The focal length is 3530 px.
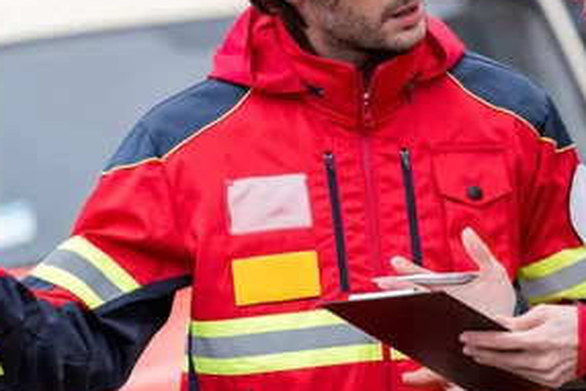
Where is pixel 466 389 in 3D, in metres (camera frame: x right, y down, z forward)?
(0.25, 0.28, 5.11)

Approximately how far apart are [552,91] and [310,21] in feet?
14.0

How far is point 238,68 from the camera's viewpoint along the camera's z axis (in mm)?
5508

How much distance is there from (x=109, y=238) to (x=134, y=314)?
15 centimetres

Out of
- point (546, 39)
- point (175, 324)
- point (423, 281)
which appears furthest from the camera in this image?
point (546, 39)

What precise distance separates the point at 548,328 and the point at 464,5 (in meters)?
5.16

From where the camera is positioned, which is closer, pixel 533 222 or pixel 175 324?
pixel 533 222

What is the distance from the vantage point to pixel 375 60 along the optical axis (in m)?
5.53

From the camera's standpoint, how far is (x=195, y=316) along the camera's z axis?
5.40 metres

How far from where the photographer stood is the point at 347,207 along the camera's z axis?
5.35 meters

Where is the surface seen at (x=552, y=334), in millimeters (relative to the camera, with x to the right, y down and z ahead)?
(350, 188, 4762)

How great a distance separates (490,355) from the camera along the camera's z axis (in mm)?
4800

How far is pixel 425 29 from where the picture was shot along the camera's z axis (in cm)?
546

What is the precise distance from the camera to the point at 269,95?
17.9 feet

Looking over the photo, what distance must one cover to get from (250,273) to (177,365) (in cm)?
295

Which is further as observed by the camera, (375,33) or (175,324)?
(175,324)

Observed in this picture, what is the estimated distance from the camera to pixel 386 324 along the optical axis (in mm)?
4820

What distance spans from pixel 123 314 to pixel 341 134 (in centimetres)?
43

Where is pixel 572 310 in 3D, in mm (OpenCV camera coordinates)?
(382, 157, 4818)

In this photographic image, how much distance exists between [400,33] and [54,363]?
74cm

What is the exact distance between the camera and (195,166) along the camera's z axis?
537 centimetres

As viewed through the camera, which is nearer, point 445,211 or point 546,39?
point 445,211

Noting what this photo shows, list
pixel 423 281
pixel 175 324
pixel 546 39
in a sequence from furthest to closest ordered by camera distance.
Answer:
pixel 546 39, pixel 175 324, pixel 423 281
